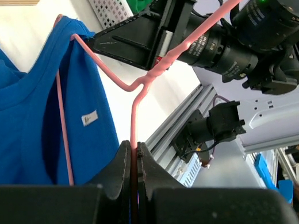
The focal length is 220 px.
What is the direct line distance between the blue cloth at (11,120) and the point at (82,178)?
Around 11.6 cm.
What's the z-distance of the point at (82,178) from the camera?
Around 19.5 cm.
How far is the point at (274,102) from the point at (274,193)?
Around 51.4 cm.
Answer this for the image: the point at (183,139) closer to the camera than the blue cloth at (11,120)?
No.
Please report the distance between the lens and the point at (280,126).
Around 81.6 cm.
